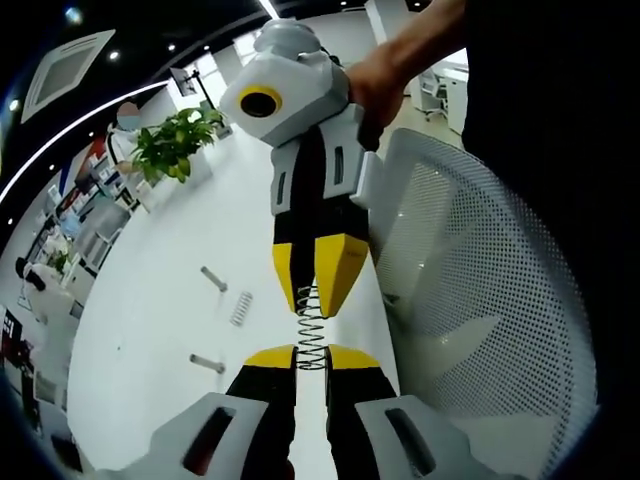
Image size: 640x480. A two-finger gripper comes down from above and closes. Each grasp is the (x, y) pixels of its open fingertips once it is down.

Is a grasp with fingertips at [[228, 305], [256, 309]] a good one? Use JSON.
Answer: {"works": true}

